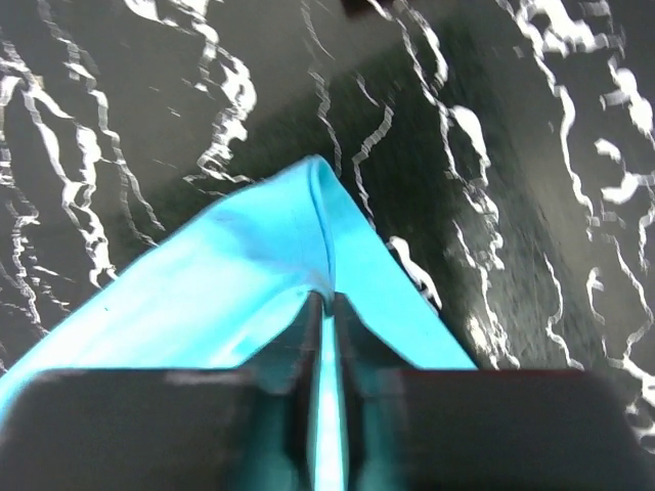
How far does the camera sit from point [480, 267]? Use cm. 21.3cm.
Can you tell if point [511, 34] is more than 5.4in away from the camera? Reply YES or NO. YES.
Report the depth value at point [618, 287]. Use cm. 20.1cm.
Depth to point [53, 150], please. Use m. 0.253m.
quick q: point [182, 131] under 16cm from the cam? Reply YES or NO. NO.
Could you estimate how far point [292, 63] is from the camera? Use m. 0.211m.
